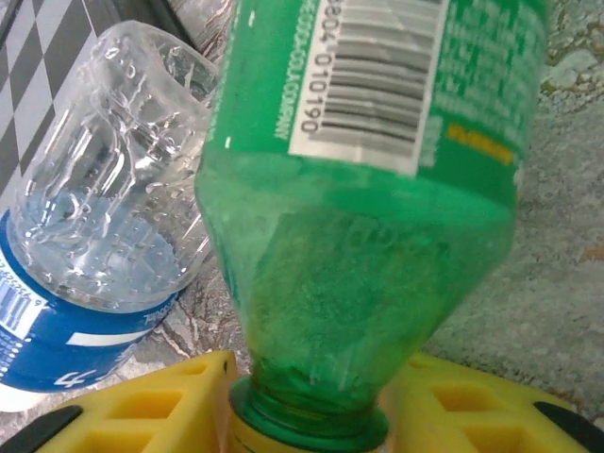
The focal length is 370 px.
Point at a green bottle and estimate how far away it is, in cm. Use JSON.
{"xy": [368, 236], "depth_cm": 5.7}
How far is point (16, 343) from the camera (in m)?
0.11
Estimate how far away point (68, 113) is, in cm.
9.6
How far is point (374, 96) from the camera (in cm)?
5.6
